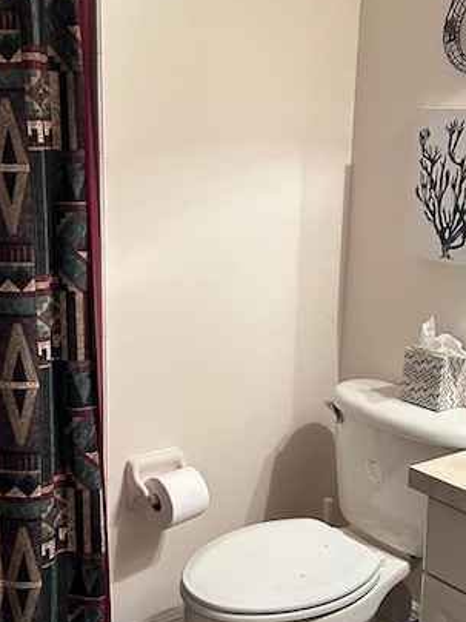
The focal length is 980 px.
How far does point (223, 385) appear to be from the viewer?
7.94 ft

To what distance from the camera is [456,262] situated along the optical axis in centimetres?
228

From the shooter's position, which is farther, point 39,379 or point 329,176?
point 329,176

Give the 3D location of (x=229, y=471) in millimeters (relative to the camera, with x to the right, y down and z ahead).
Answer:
(-8, 411, 2490)

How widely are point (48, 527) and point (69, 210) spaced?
27.0 inches

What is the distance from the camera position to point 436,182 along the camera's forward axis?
7.51ft

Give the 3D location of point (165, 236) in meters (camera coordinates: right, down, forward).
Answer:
(-0.15, -0.17, 2.23)

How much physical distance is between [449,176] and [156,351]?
0.78 meters

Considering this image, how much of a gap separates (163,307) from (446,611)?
0.92 metres

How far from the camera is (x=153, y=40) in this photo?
2133 millimetres

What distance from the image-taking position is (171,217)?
2.24 meters

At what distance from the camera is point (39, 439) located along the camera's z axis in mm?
2042

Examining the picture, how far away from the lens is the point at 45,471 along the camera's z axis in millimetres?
2086

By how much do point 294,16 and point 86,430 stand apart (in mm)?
1098

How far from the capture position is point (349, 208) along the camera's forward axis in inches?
101

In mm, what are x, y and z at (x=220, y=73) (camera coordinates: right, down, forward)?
(-29, -543, 2257)

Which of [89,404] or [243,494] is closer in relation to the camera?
[89,404]

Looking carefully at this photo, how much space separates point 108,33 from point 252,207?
55 centimetres

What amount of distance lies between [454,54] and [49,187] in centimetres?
97

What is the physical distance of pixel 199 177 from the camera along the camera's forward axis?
2.27 meters
